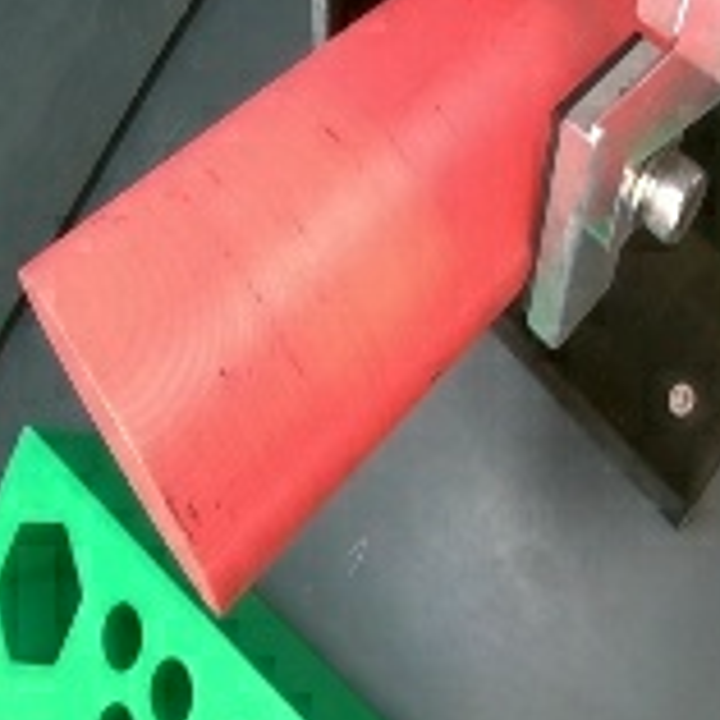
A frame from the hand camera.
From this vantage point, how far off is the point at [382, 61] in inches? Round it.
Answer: The camera is separated from the point at [382, 61] by 5 inches.
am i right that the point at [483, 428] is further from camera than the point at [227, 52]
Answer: no
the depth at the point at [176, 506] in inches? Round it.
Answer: The point at [176, 506] lies at roughly 4 inches from the camera.
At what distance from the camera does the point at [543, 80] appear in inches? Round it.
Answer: The point at [543, 80] lies at roughly 5 inches from the camera.
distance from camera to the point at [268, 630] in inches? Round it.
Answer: Seen from the camera, the point at [268, 630] lies at a depth of 13 inches.
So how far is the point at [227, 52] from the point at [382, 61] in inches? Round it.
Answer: distance from the point at [227, 52] to the point at [382, 61] is roughly 12 inches
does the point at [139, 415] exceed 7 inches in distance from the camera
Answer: no
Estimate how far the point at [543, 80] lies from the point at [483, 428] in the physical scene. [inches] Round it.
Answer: As the crow flies, the point at [483, 428] to the point at [543, 80] is 8 inches.
